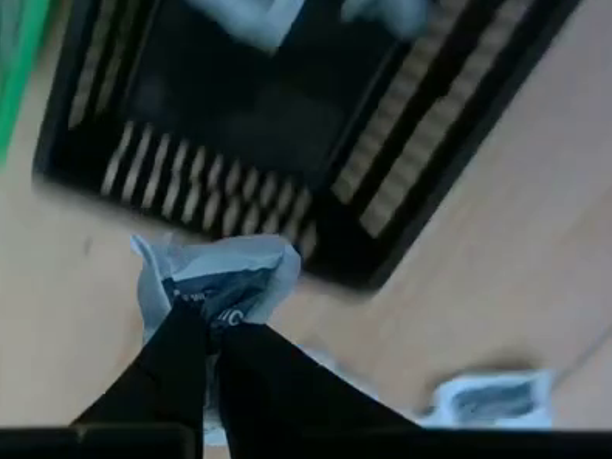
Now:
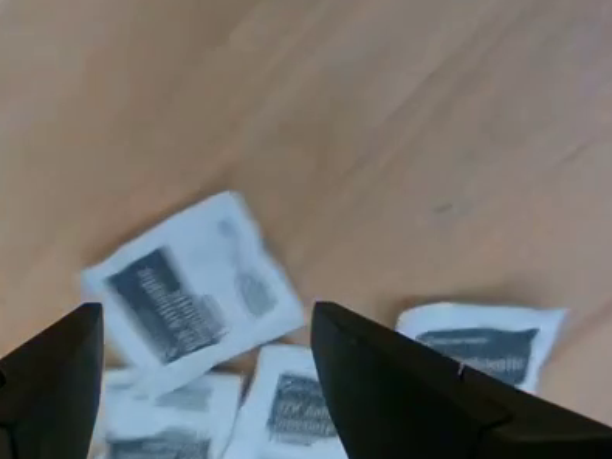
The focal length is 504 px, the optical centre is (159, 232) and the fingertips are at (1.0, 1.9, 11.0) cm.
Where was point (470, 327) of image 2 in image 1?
[482, 389]
